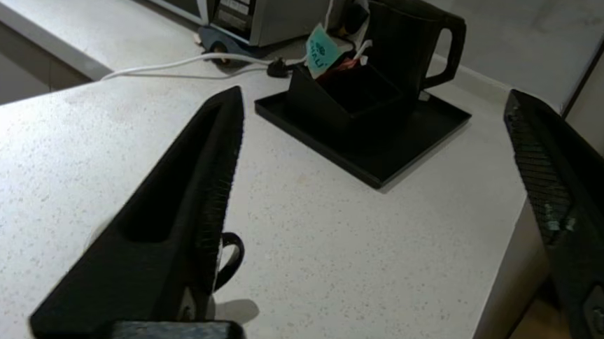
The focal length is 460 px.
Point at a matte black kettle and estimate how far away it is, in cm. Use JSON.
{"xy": [407, 23], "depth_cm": 75.0}
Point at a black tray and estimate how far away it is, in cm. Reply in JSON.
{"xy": [379, 157], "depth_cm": 67.4}
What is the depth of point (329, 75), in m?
0.692
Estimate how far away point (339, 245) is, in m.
0.512
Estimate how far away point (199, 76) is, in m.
0.761
